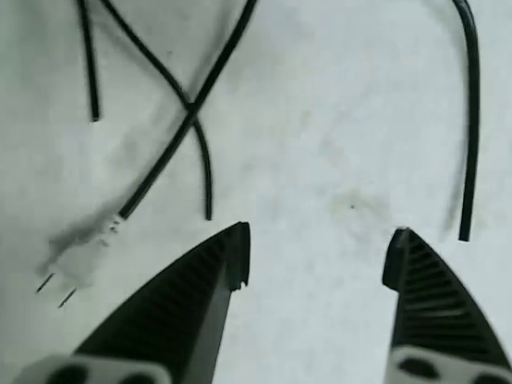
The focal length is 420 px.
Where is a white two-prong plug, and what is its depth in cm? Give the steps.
Pixel: (74, 266)
Edges: (69, 245), (94, 270)
Size in pixels = √((94 - 69)² + (270 - 245)²) = 35 px
Actual size ≈ 1.7 cm
Depth = focal length · actual size / size in pixels = 420 · 1.7 / 35 = 20.4 cm
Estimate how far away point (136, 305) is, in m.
0.09
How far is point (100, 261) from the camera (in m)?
0.21
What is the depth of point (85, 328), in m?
0.21
